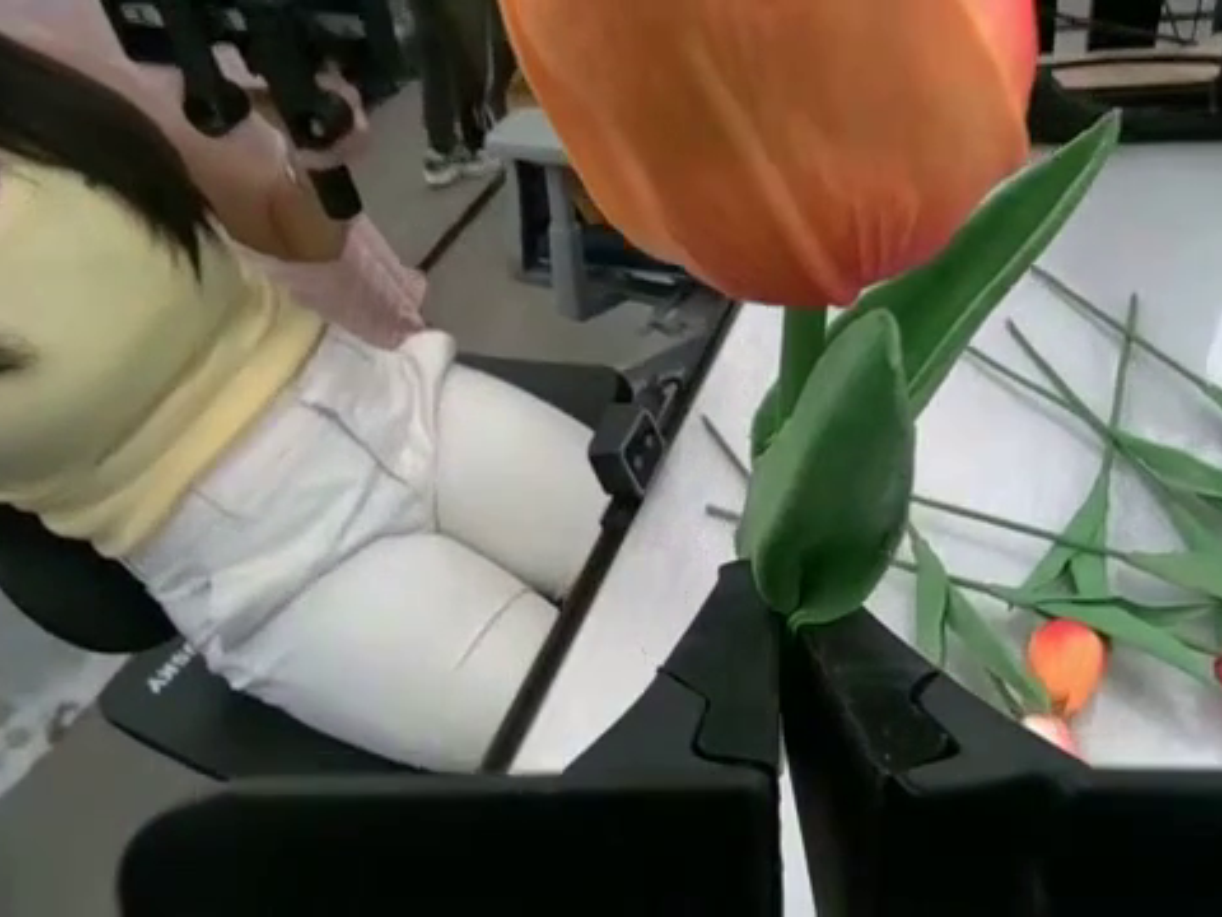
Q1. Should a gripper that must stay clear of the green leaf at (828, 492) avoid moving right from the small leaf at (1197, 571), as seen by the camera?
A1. No

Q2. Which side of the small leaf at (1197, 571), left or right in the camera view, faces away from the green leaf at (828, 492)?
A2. Right

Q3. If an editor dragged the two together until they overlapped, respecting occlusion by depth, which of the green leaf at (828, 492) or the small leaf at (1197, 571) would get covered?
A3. The small leaf

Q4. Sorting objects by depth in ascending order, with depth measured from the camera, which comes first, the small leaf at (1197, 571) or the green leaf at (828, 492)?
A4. The green leaf

